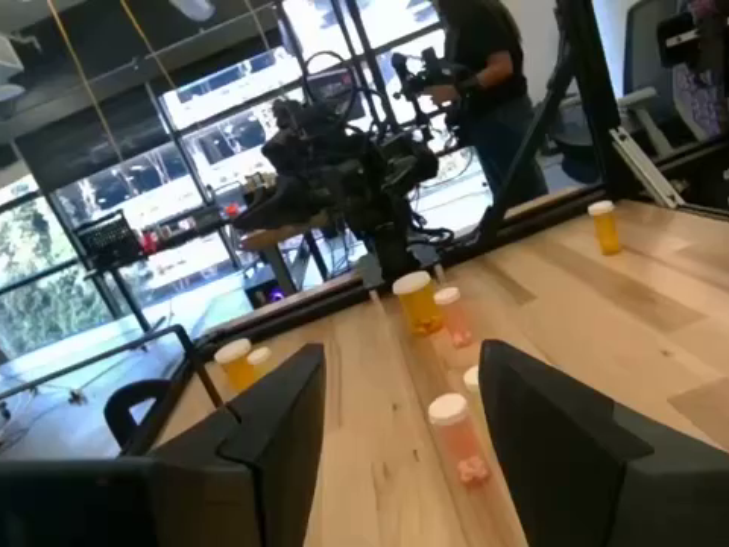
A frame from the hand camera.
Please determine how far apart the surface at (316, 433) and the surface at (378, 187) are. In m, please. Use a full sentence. From the surface at (316, 433) to the surface at (378, 187) it is 0.66 m.
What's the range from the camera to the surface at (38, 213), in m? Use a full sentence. Measured from the camera, the surface at (38, 213) is 3.81 m away.
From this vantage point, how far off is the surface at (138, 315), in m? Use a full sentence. Looking through the camera, the surface at (138, 315) is about 3.77 m away.
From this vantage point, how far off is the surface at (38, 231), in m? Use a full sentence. The surface at (38, 231) has a depth from the camera of 3.83 m.
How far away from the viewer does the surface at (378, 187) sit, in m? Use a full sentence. The surface at (378, 187) lies at roughly 0.73 m from the camera.
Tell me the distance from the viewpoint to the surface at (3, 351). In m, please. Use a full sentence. The surface at (3, 351) has a depth from the camera of 3.99 m.
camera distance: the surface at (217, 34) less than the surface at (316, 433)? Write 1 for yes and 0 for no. 0
